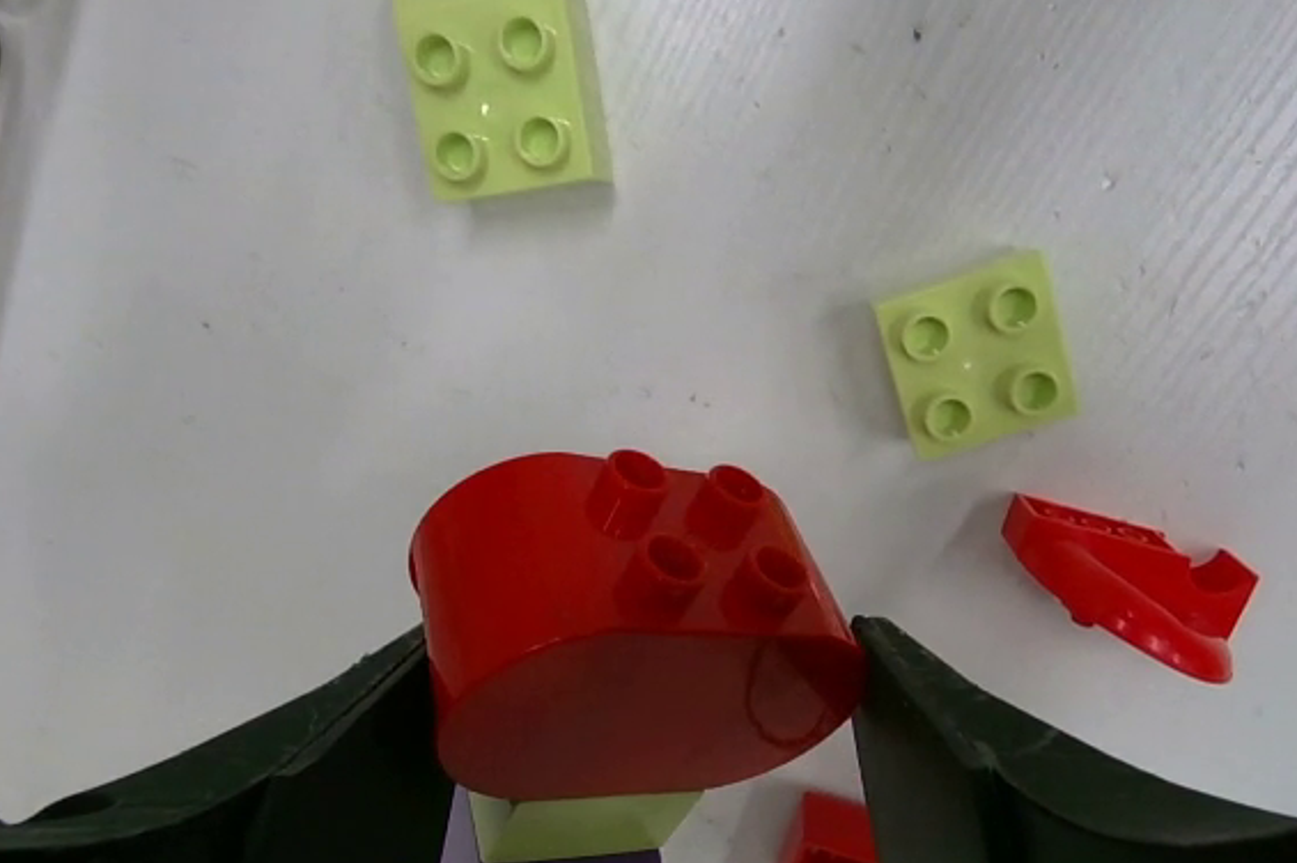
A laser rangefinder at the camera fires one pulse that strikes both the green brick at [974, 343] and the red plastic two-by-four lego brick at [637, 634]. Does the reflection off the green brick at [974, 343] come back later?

Yes

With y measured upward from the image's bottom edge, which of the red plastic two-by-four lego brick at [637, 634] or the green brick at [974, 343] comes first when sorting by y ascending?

The red plastic two-by-four lego brick

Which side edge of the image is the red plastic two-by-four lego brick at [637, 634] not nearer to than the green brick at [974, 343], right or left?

Right

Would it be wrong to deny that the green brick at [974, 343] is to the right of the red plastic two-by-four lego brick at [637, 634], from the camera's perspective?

Yes

